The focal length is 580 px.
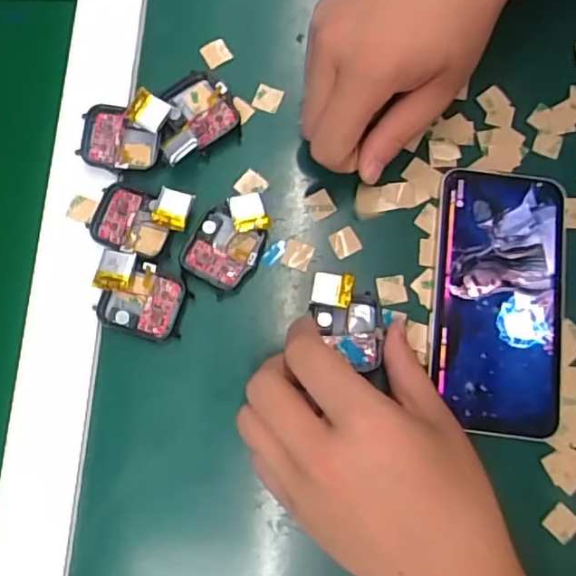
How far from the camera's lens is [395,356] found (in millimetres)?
304

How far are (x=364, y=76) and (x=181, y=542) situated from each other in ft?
2.555

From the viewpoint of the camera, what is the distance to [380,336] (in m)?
0.309

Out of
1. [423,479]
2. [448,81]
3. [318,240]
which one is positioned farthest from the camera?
[318,240]

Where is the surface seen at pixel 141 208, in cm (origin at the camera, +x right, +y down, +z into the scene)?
(-8.2, -4.4, 32.5)

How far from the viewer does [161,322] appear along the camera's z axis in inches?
12.26

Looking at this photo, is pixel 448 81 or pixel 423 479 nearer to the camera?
pixel 423 479

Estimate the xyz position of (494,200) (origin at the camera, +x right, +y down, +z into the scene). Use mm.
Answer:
(118, -50, 332)

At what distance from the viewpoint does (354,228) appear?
0.333 meters

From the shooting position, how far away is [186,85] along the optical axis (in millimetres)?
343

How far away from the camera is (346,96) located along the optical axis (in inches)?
11.06

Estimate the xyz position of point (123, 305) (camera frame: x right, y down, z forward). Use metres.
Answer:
(-0.089, 0.010, 0.315)

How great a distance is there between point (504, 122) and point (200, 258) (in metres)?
0.199

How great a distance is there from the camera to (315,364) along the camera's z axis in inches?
10.10

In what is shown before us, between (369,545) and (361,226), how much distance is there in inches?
6.61

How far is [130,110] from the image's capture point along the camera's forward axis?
32.7 cm

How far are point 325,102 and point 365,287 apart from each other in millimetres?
102

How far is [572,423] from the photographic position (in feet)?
1.035

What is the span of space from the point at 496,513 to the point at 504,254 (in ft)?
0.459

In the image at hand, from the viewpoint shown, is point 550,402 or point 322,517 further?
point 550,402

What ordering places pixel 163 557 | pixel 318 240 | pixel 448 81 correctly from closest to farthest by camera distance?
1. pixel 448 81
2. pixel 318 240
3. pixel 163 557

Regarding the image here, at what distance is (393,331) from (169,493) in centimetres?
69.5

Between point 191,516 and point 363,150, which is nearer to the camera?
point 363,150
